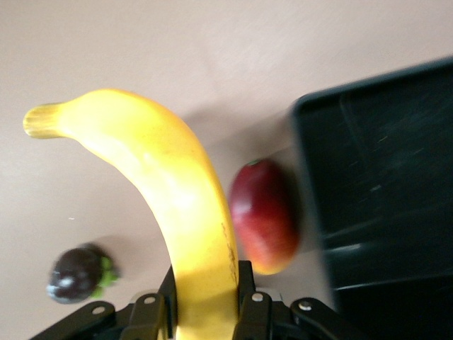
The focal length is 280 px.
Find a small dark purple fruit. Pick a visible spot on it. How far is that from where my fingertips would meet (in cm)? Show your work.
Where the fingertips would meet: at (211, 276), depth: about 16.4 cm
Small dark purple fruit: at (76, 273), depth: about 30.4 cm
Ahead = object depth - fingertip depth = 30.4 - 16.4 = 14.0 cm
Right of the fingertips: about -16.0 cm
Down from the fingertips: about 5.0 cm
Total distance = sqrt(ahead^2 + right^2 + down^2) = sqrt(14.0^2 + (-16.0)^2 + 5.0^2) = 21.8 cm
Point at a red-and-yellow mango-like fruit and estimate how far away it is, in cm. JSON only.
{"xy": [263, 216], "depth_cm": 24.3}
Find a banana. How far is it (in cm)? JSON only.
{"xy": [178, 205], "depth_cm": 12.2}
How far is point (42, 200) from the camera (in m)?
0.334
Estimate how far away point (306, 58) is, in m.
0.254
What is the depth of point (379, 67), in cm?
24.9
